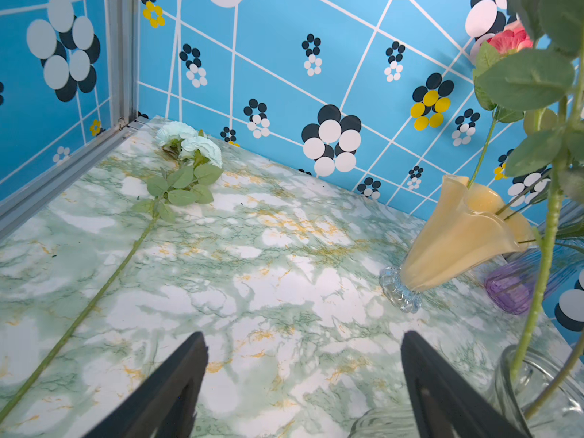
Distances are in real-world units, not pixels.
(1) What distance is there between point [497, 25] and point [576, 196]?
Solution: The vector from point [497, 25] to point [576, 196] has a length of 51.3 cm.
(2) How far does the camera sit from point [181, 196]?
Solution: In camera coordinates, point [181, 196] has a depth of 39.7 cm.
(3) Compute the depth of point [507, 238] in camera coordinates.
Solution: The distance from the camera to point [507, 238] is 31.4 cm.
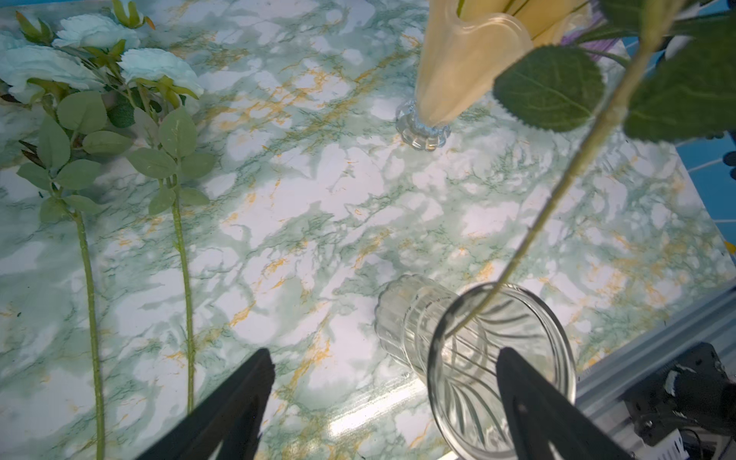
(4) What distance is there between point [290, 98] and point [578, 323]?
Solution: The vector from point [290, 98] to point [578, 323] has a length of 55.8 cm.
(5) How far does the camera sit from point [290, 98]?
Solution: In camera coordinates, point [290, 98] has a depth of 38.9 cm.
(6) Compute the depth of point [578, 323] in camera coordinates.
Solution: The distance from the camera to point [578, 323] is 40.9 cm.
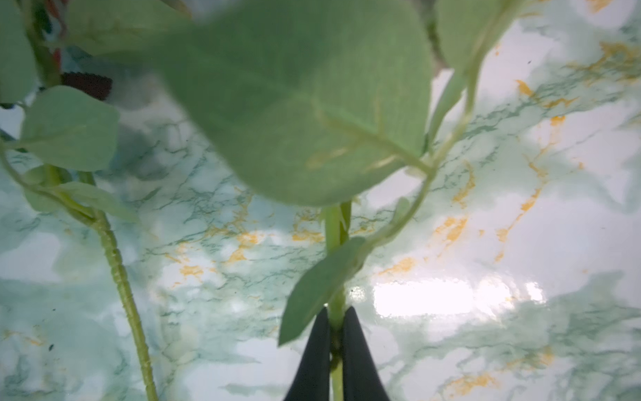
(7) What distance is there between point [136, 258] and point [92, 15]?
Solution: The vector from point [136, 258] to point [92, 15] has a length of 11.2 cm.
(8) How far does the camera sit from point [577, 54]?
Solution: In camera coordinates, point [577, 54] has a depth of 9.7 cm.
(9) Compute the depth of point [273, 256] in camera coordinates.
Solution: The distance from the camera to point [273, 256] is 13.4 cm.
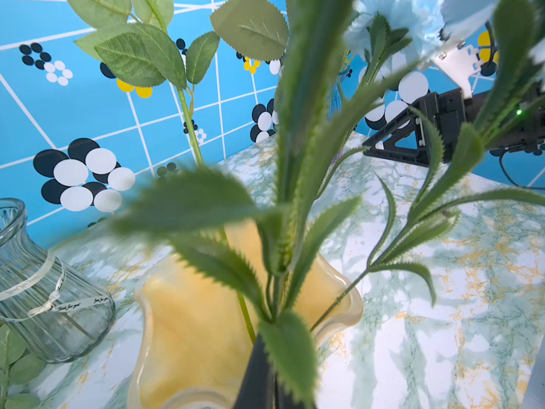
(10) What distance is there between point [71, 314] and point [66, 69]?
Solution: The vector from point [71, 314] to point [66, 69] has a length of 39.7 cm.
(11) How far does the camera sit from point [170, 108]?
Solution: In camera coordinates, point [170, 108] has a depth of 58.1 cm.
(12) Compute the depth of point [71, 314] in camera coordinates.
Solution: The distance from the camera to point [71, 314] is 32.2 cm.
